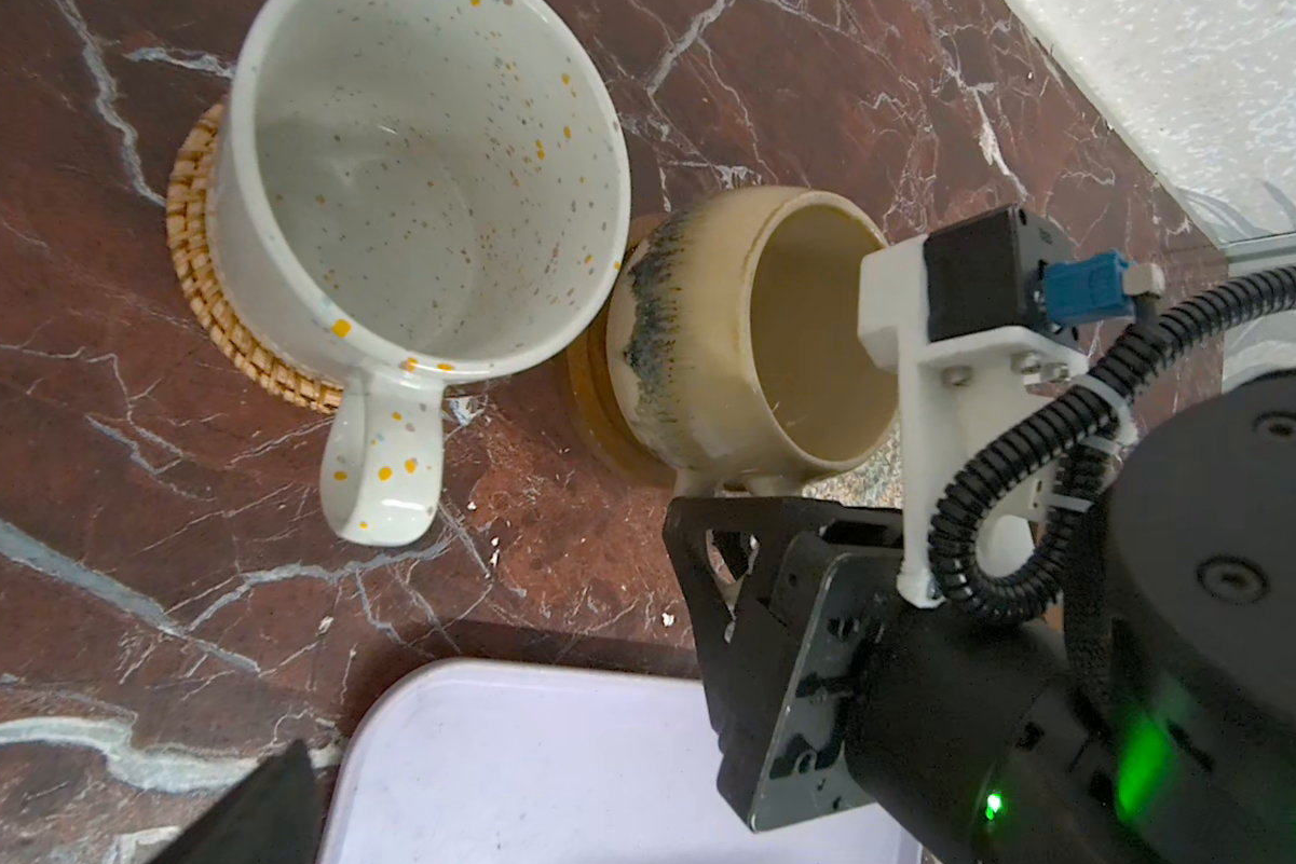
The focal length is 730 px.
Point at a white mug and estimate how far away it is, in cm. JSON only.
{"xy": [420, 163], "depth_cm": 24.0}
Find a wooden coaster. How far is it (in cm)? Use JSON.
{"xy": [596, 422], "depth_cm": 28.2}
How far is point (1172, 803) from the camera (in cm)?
8.7
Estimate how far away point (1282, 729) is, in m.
0.070
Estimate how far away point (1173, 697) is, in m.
0.080
